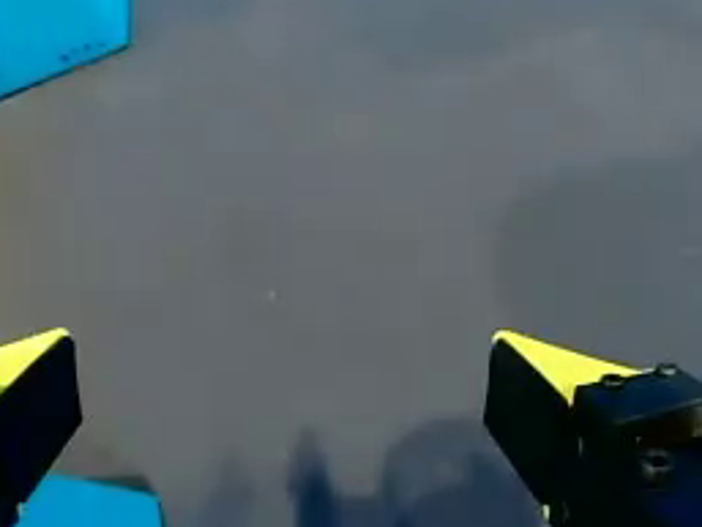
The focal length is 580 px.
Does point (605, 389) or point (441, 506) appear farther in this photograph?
point (441, 506)

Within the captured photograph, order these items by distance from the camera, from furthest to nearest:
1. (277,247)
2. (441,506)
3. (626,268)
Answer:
1. (277,247)
2. (626,268)
3. (441,506)

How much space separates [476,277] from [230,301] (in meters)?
0.158

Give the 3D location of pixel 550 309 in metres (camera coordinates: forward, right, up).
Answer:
(0.339, 0.121, -0.032)

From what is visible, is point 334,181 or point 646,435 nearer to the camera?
point 646,435

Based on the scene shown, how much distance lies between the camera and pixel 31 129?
1.581 feet

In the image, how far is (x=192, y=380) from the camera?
358 millimetres

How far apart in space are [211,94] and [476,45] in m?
0.224

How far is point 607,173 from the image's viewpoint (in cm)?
36.6

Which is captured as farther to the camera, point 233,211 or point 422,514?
point 233,211

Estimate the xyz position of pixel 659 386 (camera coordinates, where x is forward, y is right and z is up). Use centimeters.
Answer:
(8.3, 5.0, -2.2)

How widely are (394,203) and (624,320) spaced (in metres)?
0.170

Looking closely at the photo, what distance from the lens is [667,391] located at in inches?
3.18

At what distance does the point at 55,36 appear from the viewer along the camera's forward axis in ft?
1.530

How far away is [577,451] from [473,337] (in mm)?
260

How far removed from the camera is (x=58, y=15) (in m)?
0.445

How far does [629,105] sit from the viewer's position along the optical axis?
38.3cm

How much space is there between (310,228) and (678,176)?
0.260 metres

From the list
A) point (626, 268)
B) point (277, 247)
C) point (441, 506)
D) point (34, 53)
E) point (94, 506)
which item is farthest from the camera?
point (34, 53)

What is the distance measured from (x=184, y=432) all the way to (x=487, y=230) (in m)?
0.229

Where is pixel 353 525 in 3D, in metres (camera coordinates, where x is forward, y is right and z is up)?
(0.307, 0.005, -0.151)

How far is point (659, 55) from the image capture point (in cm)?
39.5

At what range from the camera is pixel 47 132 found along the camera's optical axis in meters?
0.476
